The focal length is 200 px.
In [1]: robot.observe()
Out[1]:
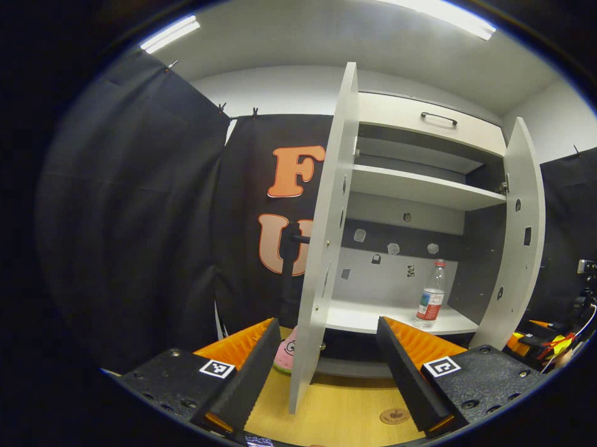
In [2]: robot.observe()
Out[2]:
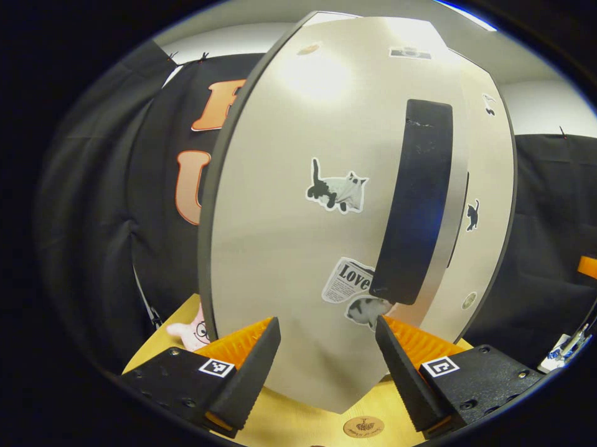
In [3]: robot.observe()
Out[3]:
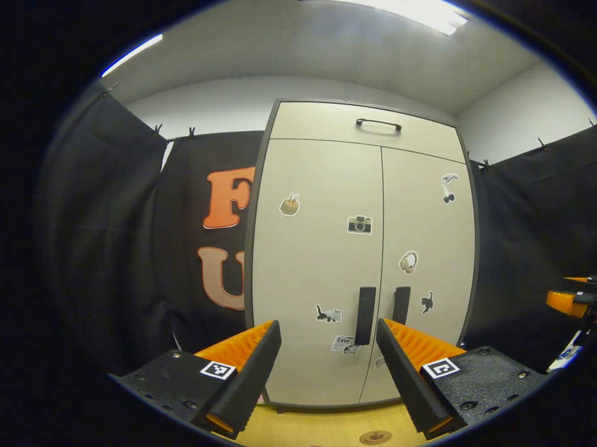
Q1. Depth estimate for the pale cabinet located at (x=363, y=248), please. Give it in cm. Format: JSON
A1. {"estimate_cm": 34.4}

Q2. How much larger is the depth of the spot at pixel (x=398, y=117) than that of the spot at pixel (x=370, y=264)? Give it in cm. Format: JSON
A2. {"estimate_cm": 6.1}

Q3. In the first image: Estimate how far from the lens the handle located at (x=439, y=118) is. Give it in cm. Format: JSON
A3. {"estimate_cm": 41.2}

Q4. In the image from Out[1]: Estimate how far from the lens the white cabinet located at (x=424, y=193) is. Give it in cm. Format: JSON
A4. {"estimate_cm": 52.6}

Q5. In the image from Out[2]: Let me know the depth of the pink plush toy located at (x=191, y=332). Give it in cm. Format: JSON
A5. {"estimate_cm": 35.4}

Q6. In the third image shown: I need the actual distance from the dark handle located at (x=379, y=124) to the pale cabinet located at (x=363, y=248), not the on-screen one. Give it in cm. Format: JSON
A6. {"estimate_cm": 33.7}

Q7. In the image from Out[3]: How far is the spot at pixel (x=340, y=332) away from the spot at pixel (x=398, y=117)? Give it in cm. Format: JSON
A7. {"estimate_cm": 58.7}

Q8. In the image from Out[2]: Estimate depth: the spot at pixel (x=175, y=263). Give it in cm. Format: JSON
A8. {"estimate_cm": 66.8}

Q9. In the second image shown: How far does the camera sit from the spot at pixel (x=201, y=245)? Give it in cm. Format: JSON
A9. {"estimate_cm": 20.6}

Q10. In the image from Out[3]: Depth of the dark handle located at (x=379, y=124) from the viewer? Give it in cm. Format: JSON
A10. {"estimate_cm": 39.5}

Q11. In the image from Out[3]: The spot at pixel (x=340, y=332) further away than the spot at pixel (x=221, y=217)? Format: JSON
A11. {"estimate": false}

